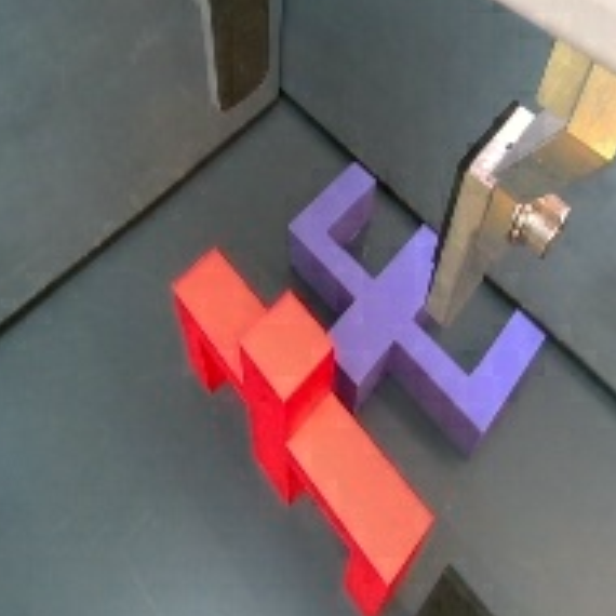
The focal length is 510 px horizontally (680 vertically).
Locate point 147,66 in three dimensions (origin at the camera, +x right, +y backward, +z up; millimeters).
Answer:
(-119, -367, 134)

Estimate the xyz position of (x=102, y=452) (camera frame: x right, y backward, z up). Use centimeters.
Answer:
(-12.3, -30.4, -6.4)

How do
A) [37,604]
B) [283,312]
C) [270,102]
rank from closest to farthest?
[283,312], [37,604], [270,102]

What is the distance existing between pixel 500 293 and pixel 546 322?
34 millimetres

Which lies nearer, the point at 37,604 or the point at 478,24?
the point at 37,604

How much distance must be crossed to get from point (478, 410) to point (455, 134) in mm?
148

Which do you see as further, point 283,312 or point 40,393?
point 40,393

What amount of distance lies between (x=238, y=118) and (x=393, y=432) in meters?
0.229

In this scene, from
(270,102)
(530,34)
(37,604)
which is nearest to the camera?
(37,604)

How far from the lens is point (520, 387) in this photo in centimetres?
32.7

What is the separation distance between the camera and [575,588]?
0.277 m

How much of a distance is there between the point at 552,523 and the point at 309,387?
6.58 inches

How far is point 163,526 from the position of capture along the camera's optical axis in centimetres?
28.7

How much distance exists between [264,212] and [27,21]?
18.4 centimetres

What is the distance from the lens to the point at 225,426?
1.025 ft

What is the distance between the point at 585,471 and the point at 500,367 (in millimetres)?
70

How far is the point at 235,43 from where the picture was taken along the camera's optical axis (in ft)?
0.545

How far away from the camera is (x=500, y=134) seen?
0.120 metres

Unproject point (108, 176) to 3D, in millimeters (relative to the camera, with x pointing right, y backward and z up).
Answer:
(-143, -358, 71)

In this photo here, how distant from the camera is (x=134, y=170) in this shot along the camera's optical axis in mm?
368

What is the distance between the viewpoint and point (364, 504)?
0.225 m

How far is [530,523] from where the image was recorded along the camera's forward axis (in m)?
0.291
